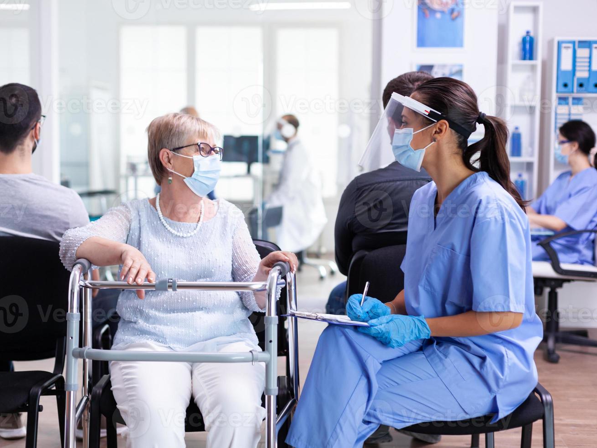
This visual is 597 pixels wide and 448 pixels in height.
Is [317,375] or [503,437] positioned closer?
[317,375]

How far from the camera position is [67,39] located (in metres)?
4.32

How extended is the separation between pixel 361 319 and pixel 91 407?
2.32ft

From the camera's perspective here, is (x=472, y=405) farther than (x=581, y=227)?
No

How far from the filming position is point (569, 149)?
3.72 metres

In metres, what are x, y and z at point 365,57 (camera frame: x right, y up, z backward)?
(0.48, 1.18, -4.43)

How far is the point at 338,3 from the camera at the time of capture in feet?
14.6

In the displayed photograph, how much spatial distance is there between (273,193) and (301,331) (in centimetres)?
112

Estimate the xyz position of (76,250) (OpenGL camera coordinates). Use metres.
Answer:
(-0.59, -0.07, -1.63)

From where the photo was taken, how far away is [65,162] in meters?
4.45

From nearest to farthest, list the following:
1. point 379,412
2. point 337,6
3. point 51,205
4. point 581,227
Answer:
point 379,412, point 51,205, point 581,227, point 337,6

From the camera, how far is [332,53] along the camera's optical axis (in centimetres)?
450

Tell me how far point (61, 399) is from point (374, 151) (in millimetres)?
1179

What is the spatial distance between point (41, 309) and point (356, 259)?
1016 millimetres

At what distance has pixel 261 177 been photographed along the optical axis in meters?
4.54

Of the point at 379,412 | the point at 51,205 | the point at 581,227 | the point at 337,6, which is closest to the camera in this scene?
the point at 379,412

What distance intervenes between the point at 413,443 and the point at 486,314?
1.07 metres

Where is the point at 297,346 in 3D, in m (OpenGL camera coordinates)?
(0.00, -0.33, -1.69)

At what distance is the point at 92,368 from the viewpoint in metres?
2.07

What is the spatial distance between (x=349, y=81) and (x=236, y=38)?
870mm

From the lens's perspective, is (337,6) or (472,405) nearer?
(472,405)

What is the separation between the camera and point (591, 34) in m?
4.27

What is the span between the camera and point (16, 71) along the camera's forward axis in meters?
3.97
